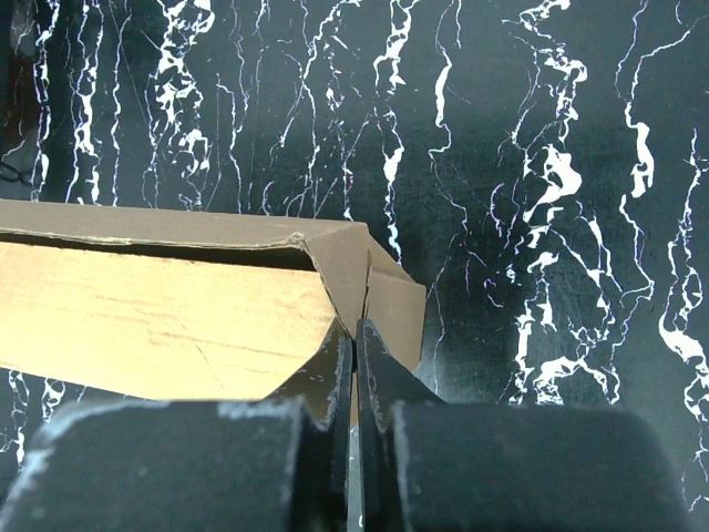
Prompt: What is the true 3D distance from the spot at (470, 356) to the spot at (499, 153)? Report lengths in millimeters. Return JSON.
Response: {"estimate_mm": 154}

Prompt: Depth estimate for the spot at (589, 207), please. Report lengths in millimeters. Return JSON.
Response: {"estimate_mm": 307}

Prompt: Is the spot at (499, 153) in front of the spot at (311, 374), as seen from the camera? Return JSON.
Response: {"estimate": false}

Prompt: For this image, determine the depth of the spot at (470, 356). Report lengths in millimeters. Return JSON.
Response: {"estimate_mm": 325}

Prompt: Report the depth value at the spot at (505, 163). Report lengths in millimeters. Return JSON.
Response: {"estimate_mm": 324}

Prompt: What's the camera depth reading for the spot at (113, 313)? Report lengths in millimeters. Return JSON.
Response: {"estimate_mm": 183}

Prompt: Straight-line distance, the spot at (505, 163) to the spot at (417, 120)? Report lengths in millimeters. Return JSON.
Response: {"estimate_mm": 77}

